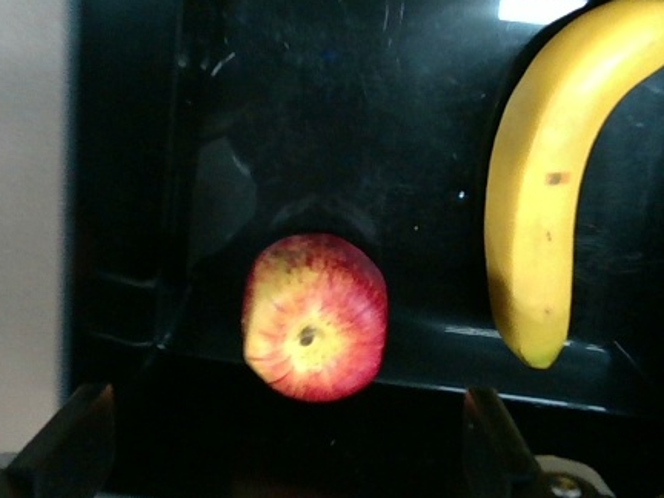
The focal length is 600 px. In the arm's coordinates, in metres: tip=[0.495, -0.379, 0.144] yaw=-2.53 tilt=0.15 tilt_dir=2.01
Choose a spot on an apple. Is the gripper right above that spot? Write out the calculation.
Apple: at (315, 309)
Going straight down, the gripper lands at: (306, 295)
Gap right in the image ≈ 0.004 m
Gap up in the image ≈ -0.006 m
Image right, in the arm's axes = (cos(yaw), sin(yaw)) = (cos(-2.53), sin(-2.53)) = (-0.819, -0.574)
Image up, in the arm's axes = (-sin(yaw), cos(yaw)) = (0.574, -0.819)
Move = gap right · image right + gap up · image up = 0.004 · (-0.819, -0.574) + (-0.006) · (0.574, -0.819) = (-0.007, 0.003) m
Target = tip + move = (0.495, -0.379) + (-0.007, 0.003) = (0.488, -0.376) m
Distance to move = √((-0.007)² + 0.003²) = 0.008 m
Lined up (within 0.02 m)? 0.008 < 0.02, so yes
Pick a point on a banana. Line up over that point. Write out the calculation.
Banana: at (626, 37)
Going straight down, the gripper lands at: (306, 295)
Gap right in the image ≈ 0.135 m
Gap up in the image ≈ 0.102 m
Image right, in the arm's axes = (cos(yaw), sin(yaw)) = (cos(-2.53), sin(-2.53)) = (-0.819, -0.574)
Image up, in the arm's axes = (-sin(yaw), cos(yaw)) = (0.574, -0.819)
Move = gap right · image right + gap up · image up = 0.135 · (-0.819, -0.574) + 0.102 · (0.574, -0.819) = (-0.052, -0.161) m
Target = tip + move = (0.495, -0.379) + (-0.052, -0.161) = (0.443, -0.540) m
Distance to move = √((-0.052)² + (-0.161)²) = 0.169 m
Already lined up (within 0.02 m)? 0.169 ≥ 0.02, so no
